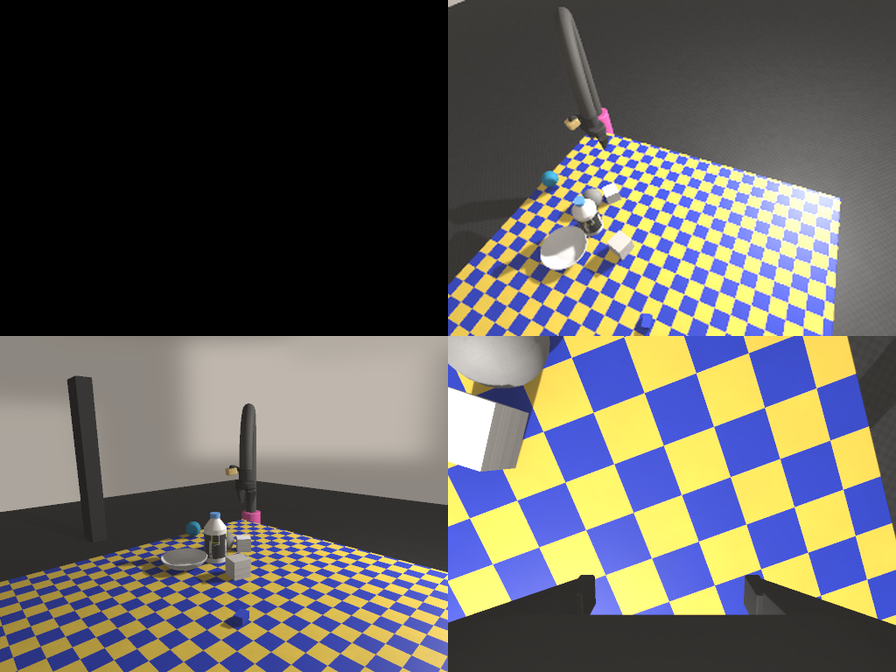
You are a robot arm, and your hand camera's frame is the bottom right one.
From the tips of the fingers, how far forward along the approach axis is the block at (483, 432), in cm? 7.2
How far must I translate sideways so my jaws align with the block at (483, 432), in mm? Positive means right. -118
